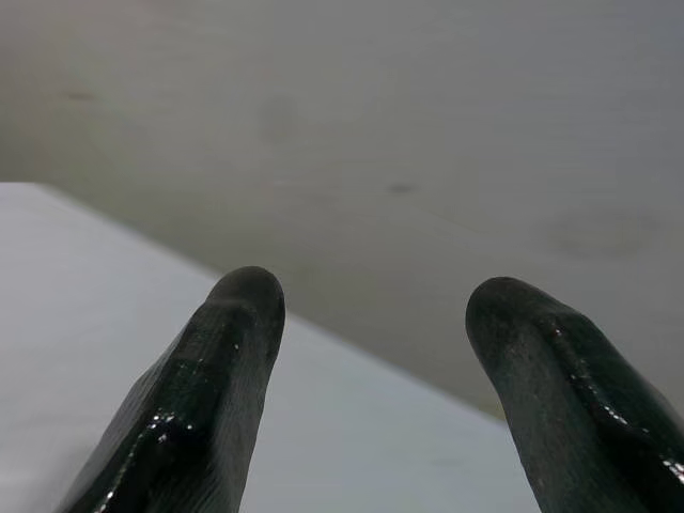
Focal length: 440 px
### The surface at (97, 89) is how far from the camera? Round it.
0.85 m

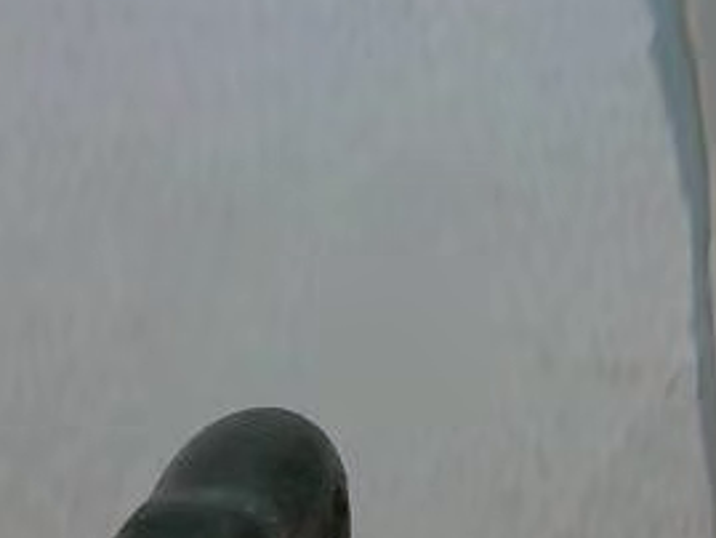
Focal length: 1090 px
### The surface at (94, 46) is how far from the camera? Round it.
0.19 m

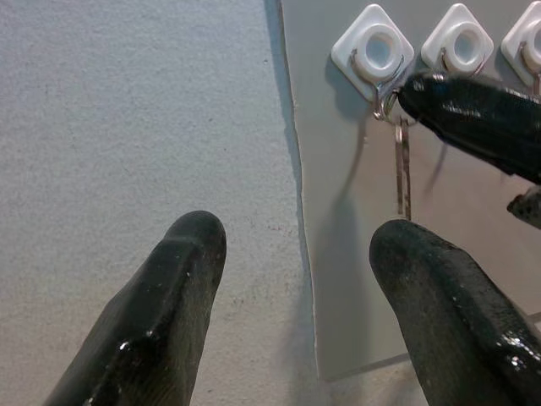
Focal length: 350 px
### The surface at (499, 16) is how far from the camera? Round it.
0.23 m

